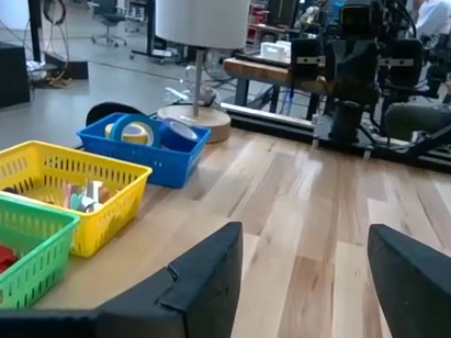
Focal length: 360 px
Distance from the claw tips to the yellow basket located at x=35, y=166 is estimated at 0.418 m.
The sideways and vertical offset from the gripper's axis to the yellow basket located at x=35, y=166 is 0.290 m to the left and 0.064 m down.
